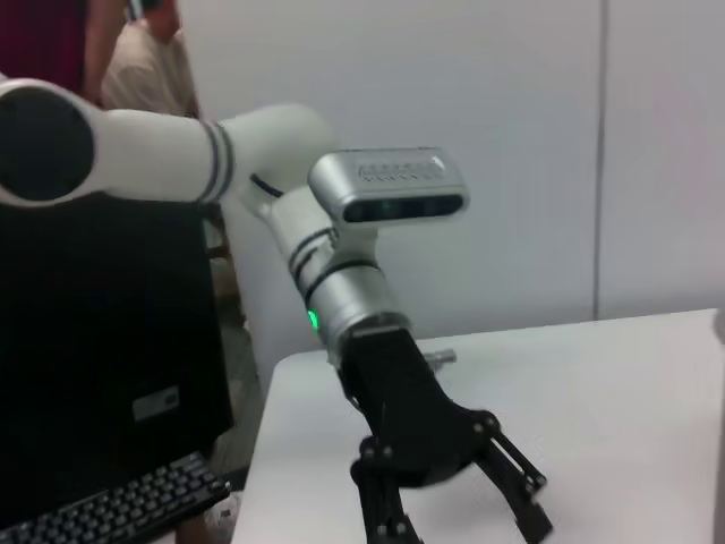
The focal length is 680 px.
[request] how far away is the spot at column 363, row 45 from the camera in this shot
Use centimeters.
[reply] 66.9 centimeters
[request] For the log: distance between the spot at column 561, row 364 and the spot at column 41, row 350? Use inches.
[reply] 19.5 inches
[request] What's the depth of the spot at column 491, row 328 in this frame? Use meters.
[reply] 0.794 meters
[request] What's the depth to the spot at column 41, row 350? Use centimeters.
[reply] 65.6 centimeters
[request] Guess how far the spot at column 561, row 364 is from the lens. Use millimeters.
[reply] 665 millimeters
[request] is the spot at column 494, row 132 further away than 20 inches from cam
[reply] yes
